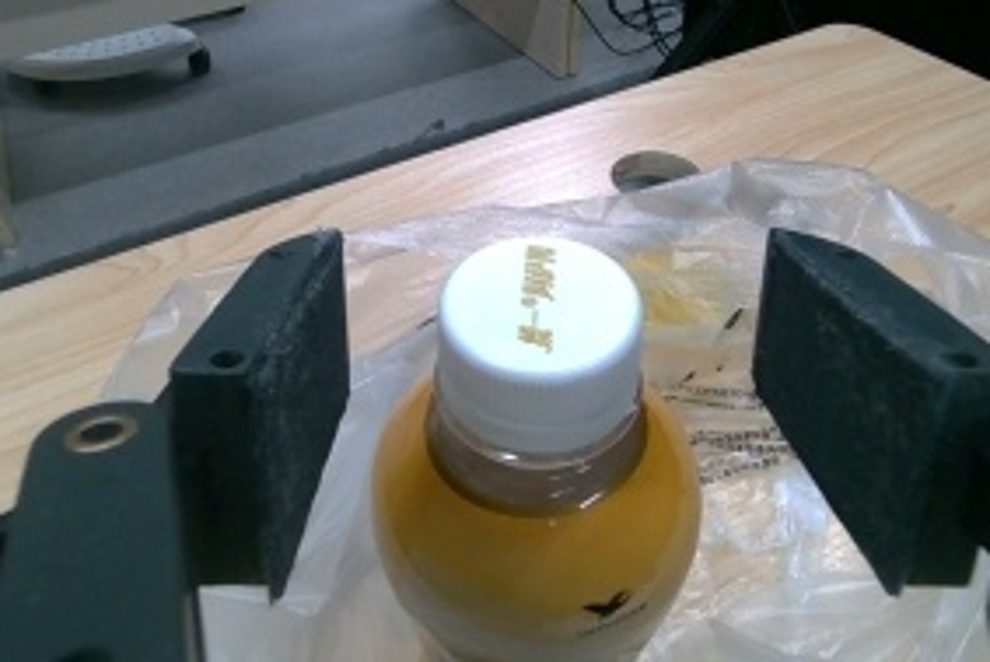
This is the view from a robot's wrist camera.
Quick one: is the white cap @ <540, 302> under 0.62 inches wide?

nope

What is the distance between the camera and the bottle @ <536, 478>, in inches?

approximately 4.3 inches

